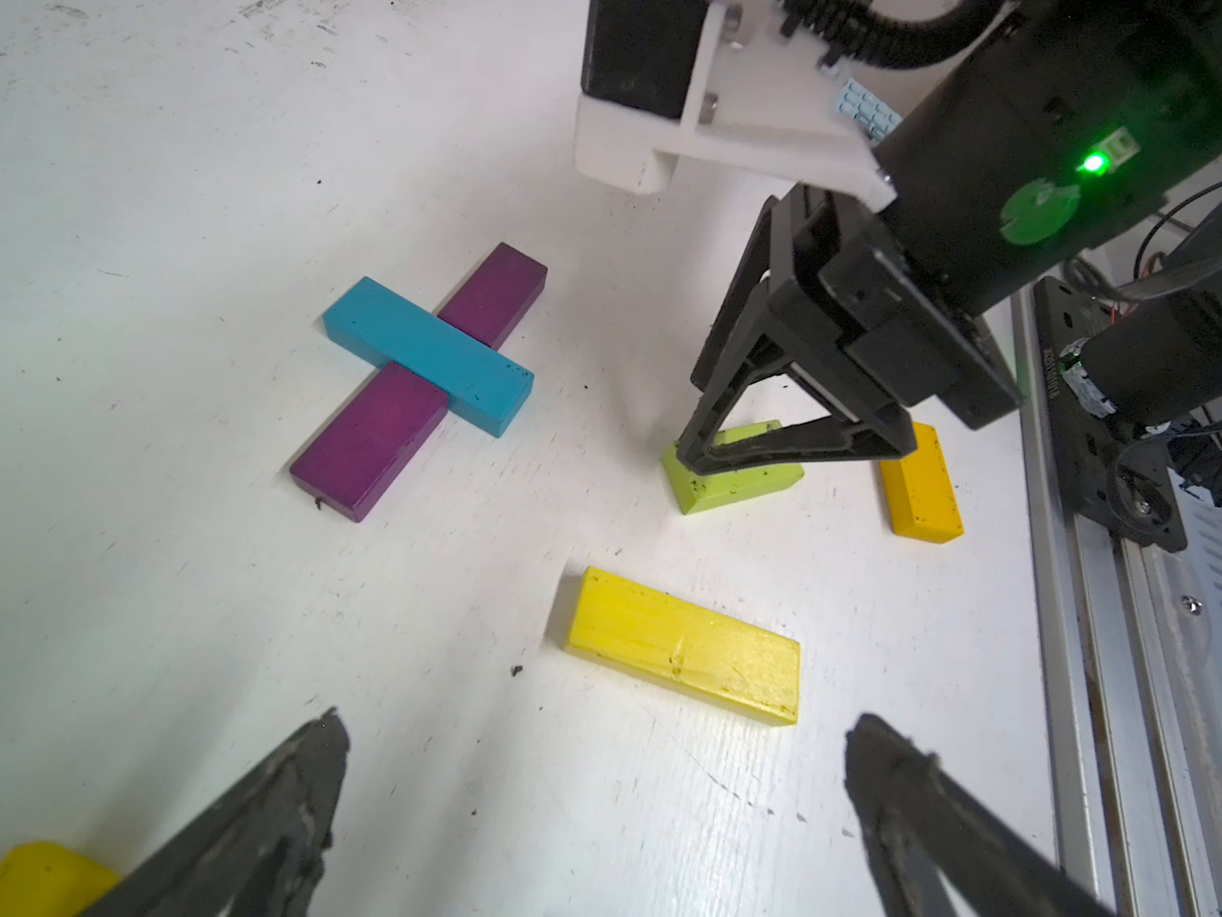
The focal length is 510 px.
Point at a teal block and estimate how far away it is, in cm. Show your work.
Position in the image: (376, 322)
Edges: (337, 301), (519, 408)
Span in pixels = √((519 - 337)² + (408 - 301)²) = 211 px
True span ≈ 9.2 cm
Depth = focal length × true span / span in pixels = 510 × 9.2 / 211 = 22.2 cm
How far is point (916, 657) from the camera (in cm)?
22.8
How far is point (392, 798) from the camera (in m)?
0.162
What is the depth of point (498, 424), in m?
0.221
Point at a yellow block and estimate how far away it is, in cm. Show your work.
Position in the image: (651, 635)
Edges: (577, 608), (799, 689)
Span in pixels = √((799 - 577)² + (689 - 608)²) = 236 px
True span ≈ 8.9 cm
Depth = focal length × true span / span in pixels = 510 × 8.9 / 236 = 19.2 cm
